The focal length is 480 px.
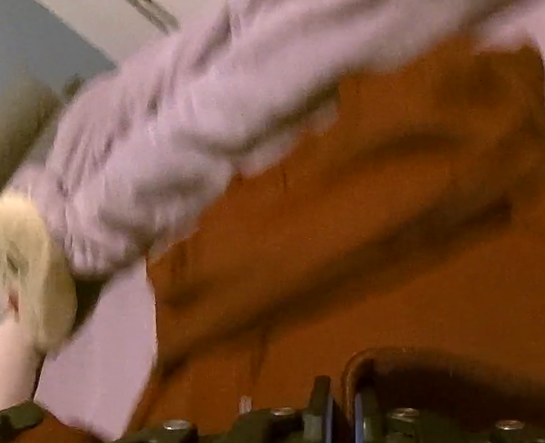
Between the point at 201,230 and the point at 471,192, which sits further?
the point at 201,230

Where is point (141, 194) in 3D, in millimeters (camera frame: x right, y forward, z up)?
(-187, 675, 41)

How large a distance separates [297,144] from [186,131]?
0.169m

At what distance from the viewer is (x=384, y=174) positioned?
14.03 inches

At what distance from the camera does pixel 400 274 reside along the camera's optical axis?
28.1cm

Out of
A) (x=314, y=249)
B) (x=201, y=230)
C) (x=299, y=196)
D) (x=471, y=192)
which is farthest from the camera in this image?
(x=201, y=230)

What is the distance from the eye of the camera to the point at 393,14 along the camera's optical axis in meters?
0.424

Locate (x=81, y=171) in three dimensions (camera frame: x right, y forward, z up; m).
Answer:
(-0.409, 0.979, 0.113)

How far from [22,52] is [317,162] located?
2360mm

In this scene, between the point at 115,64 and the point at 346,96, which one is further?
the point at 115,64

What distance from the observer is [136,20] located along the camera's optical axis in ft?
7.761

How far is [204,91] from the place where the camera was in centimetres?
59.4

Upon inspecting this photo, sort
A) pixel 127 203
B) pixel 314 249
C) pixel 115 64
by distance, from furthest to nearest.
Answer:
1. pixel 115 64
2. pixel 127 203
3. pixel 314 249

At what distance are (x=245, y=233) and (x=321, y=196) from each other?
4.00 inches

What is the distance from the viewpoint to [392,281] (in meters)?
0.283

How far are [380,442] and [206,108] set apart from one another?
0.538 meters

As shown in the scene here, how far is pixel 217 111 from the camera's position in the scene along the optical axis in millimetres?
569

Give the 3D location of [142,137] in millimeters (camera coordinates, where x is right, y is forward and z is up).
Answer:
(-189, 676, 123)

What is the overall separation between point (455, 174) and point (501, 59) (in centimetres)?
8.5

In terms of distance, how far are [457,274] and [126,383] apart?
42.4 centimetres

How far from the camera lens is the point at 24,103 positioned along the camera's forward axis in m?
1.796

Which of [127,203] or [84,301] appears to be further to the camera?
[84,301]

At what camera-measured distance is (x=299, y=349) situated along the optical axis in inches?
12.19
